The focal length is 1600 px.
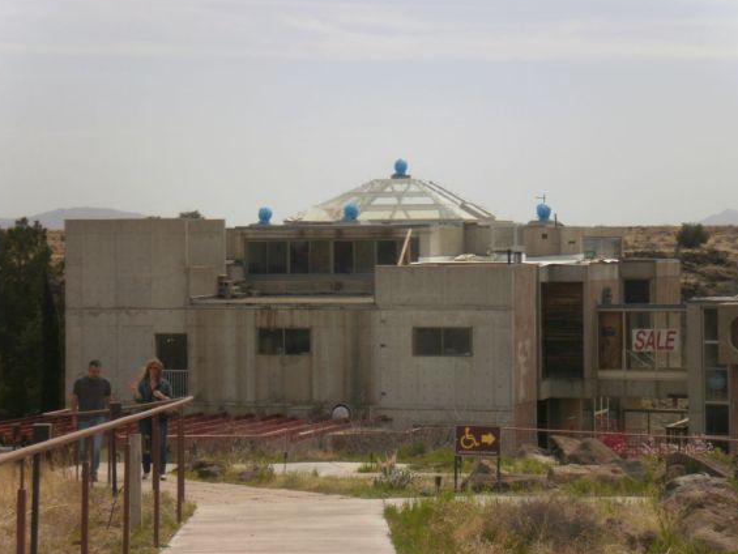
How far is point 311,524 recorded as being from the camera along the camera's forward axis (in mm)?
15276

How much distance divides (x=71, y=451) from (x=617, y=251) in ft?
172

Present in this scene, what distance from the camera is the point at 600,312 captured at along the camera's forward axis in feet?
161

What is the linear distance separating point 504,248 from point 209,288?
36.2 ft

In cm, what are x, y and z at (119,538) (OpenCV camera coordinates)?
(-219, 230, 1405)

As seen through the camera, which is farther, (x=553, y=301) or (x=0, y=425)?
(x=553, y=301)

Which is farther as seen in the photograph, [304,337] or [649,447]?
[304,337]

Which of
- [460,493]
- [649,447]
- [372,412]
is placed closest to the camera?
[460,493]

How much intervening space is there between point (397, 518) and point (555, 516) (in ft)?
8.00

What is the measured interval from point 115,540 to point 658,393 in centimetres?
3449

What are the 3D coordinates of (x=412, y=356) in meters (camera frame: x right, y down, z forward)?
(1.22, 2.24, 45.55)

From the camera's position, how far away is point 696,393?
143 ft

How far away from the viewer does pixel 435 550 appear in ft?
44.8

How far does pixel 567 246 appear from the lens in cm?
5840

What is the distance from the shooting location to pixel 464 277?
45.1 metres

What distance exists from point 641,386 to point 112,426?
3704cm

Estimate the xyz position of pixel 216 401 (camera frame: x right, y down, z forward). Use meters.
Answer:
(-4.49, 3.66, 47.11)

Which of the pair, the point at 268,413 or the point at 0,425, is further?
the point at 268,413

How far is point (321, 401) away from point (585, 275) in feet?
29.7

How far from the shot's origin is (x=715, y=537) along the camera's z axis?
13.4m

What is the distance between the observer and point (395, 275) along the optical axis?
4569cm

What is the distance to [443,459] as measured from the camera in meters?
26.3

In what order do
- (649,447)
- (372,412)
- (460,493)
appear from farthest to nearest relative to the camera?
(372,412) → (649,447) → (460,493)
